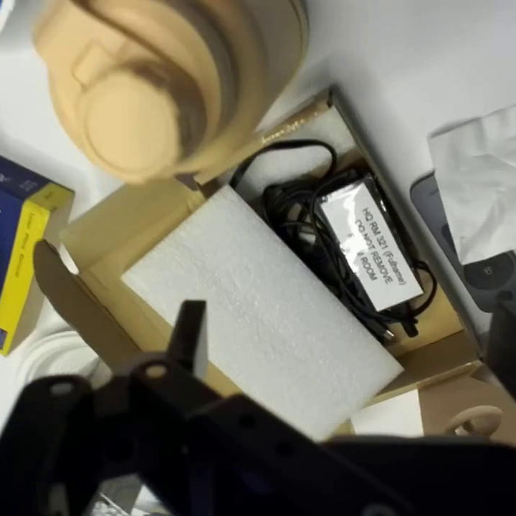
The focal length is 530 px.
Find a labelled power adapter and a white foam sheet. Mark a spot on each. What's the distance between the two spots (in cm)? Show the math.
Labelled power adapter: at (374, 246), depth ≈ 40.2 cm
White foam sheet: at (261, 316), depth ≈ 43.9 cm
Difference in the image plane ≈ 10.3 cm
Depth difference = 43.9 − 40.2 = 3.7 cm
Straight-line distance = √(difference in the image plane² + depth difference²) = √(10.3² + 3.7²) = 10.9 cm
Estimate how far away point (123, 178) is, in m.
0.187
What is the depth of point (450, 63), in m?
0.379
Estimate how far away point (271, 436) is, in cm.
8.8
